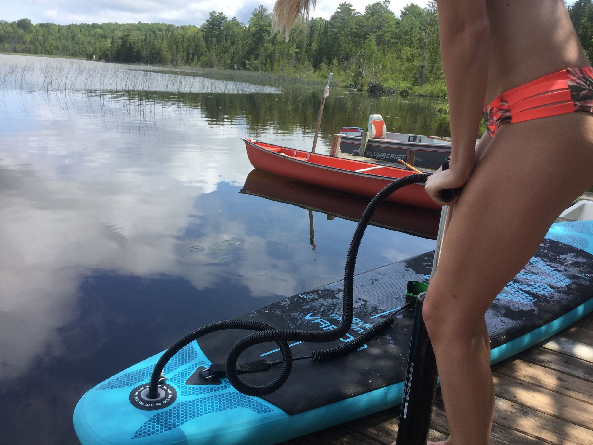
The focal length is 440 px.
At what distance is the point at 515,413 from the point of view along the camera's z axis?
1.87 m

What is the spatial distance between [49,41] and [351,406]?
89716 mm

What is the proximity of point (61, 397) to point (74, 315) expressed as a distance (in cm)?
107

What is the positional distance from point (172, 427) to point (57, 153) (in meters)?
9.77

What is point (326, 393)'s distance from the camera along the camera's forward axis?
1.82 meters

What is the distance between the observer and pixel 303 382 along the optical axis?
1917 mm

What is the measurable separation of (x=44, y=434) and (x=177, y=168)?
752 cm

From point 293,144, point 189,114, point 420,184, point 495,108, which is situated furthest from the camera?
point 189,114

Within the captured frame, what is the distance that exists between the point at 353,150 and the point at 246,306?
8774 mm

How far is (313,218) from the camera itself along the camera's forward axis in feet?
24.5

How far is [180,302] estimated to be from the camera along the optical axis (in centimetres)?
427

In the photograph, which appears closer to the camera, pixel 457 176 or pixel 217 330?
pixel 457 176

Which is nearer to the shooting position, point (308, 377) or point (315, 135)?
point (308, 377)

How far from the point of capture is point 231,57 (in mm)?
68812

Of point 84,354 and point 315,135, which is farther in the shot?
point 315,135

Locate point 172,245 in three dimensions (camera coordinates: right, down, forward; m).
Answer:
(-1.60, 0.29, 5.64)

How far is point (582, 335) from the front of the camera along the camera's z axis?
256 cm

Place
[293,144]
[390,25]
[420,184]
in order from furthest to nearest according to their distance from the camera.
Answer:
[390,25] → [293,144] → [420,184]

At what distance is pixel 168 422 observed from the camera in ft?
5.55

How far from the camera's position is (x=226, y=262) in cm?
522

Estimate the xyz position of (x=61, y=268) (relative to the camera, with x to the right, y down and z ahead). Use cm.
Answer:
(-255, 50, 474)

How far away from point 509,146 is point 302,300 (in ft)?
6.16

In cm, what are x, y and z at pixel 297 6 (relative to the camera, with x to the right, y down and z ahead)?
(0, -74, 149)
